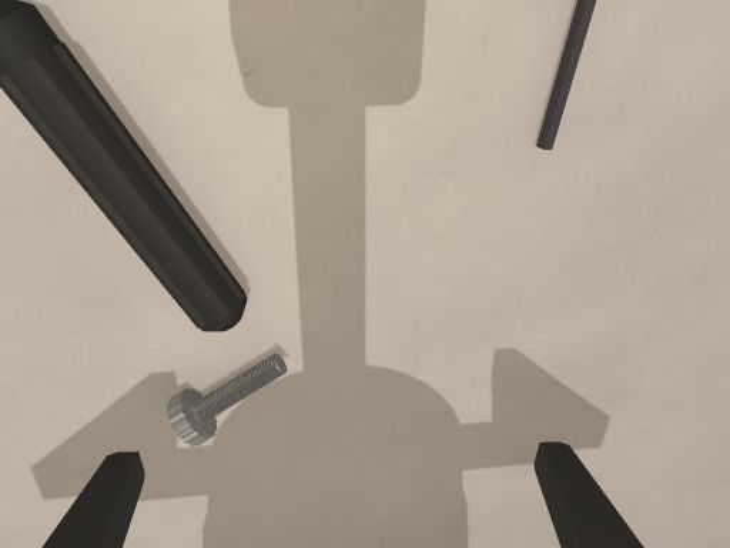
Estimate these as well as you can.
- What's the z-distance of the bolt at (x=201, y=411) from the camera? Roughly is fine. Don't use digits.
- fifteen centimetres
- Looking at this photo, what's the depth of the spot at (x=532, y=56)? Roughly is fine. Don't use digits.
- twelve centimetres
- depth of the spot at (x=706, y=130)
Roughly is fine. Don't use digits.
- fourteen centimetres
